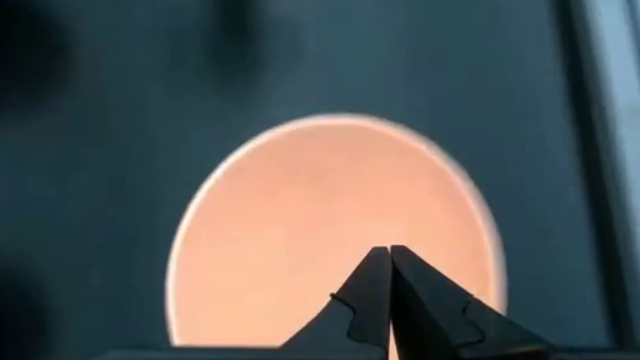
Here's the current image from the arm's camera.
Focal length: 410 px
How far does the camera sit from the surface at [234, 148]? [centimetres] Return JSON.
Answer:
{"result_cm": 36.9}
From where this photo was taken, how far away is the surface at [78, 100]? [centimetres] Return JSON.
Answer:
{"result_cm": 35.9}
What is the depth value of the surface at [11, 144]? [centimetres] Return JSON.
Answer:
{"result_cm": 34.1}
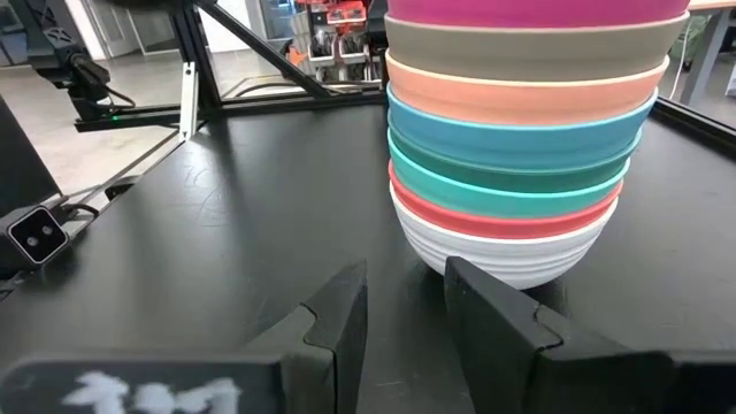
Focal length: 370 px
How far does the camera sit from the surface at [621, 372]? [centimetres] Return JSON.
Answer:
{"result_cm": 4.1}
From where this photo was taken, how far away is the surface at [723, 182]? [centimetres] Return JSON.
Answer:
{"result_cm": 38.1}
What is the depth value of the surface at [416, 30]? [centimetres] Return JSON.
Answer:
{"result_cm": 16.9}
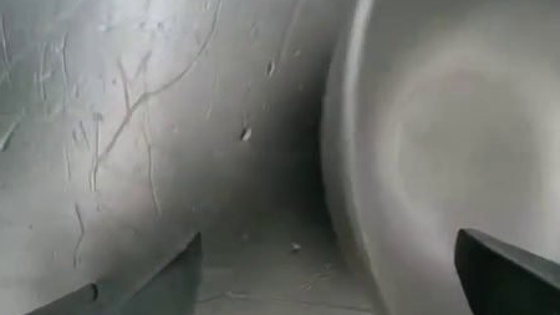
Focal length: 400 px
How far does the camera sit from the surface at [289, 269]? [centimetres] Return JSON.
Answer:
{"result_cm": 13.6}
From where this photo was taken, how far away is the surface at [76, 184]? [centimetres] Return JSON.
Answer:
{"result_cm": 12.5}
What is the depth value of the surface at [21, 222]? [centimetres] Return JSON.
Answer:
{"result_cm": 12.1}
